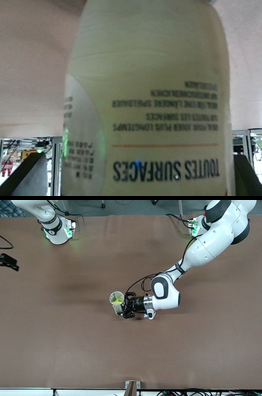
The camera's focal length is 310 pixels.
(1) How far from the tips of my gripper is the pale cylindrical tennis-ball can at pixel (146, 115)? I need it in inches. Roughly is fine. Answer in JSON.
Solution: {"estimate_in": 3}
